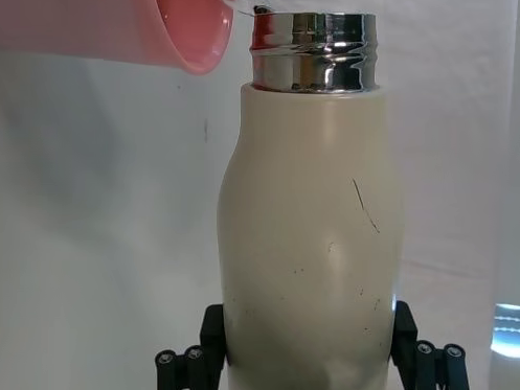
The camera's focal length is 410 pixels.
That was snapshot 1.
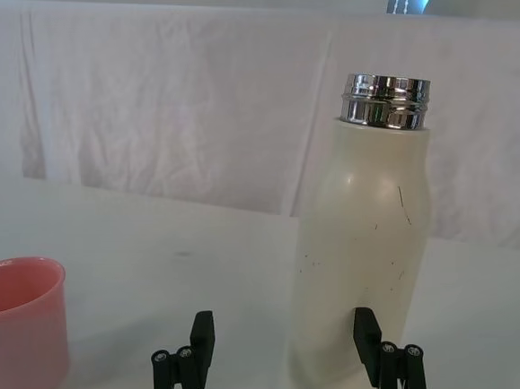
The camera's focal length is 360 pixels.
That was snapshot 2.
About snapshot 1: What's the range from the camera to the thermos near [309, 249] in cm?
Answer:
Looks like 13.0 centimetres.
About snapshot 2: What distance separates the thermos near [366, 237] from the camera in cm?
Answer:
Around 15.9 centimetres.
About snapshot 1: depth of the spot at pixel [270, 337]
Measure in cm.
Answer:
Roughly 14.6 centimetres from the viewpoint.
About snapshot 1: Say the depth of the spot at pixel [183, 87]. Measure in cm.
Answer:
Maybe 31.4 centimetres.
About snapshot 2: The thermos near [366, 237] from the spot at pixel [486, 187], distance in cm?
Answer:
Straight line: 49.0 centimetres.
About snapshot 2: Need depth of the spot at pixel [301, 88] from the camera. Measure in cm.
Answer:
Maybe 55.8 centimetres.
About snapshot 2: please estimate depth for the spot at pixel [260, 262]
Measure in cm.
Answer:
Around 43.5 centimetres.
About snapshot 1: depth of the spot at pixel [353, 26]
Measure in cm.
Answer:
Around 11.6 centimetres.
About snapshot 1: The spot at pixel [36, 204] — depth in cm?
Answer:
Roughly 19.1 centimetres.
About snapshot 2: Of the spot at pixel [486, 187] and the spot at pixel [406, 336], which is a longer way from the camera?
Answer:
My answer is the spot at pixel [486, 187].
